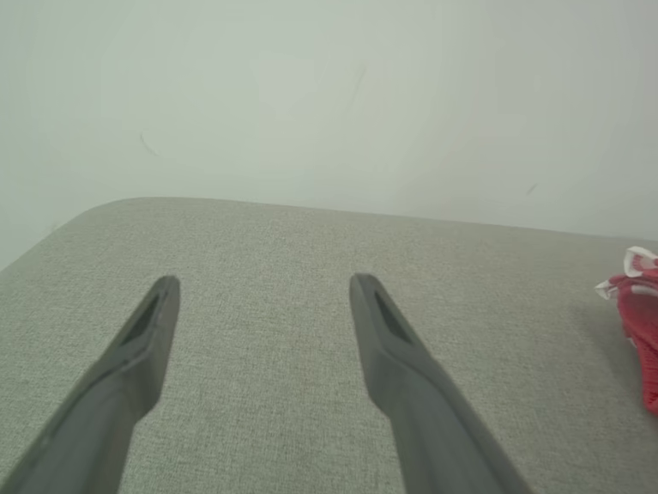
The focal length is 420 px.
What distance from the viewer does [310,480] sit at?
7.77 inches

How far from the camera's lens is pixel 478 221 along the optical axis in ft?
2.219

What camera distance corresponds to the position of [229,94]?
597 mm

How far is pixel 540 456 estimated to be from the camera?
0.224 metres

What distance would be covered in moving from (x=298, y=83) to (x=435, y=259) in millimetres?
341

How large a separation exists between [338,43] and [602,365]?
0.477 metres

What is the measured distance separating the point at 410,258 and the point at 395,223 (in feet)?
0.274

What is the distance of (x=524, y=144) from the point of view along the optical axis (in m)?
0.629

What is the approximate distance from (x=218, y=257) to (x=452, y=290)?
7.64 inches

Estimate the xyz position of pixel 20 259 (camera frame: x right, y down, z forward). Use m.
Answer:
(-0.302, 0.010, 0.363)

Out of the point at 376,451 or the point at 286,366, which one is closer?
the point at 376,451

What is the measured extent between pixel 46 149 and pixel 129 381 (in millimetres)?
718

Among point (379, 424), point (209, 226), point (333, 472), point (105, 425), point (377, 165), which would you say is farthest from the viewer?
point (377, 165)

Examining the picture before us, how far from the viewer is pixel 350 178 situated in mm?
648

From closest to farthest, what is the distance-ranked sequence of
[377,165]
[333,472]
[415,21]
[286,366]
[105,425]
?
[105,425] < [333,472] < [286,366] < [415,21] < [377,165]

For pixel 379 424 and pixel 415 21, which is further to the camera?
pixel 415 21

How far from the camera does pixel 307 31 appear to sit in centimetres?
56.8

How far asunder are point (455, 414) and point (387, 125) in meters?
0.583

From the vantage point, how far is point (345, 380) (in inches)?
9.87

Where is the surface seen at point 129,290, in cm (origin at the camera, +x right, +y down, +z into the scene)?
(-15.5, 3.4, 30.5)

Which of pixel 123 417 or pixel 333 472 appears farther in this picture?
pixel 333 472

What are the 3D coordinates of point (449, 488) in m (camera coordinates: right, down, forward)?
(0.018, 0.036, 0.062)

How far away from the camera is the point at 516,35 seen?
1.879ft
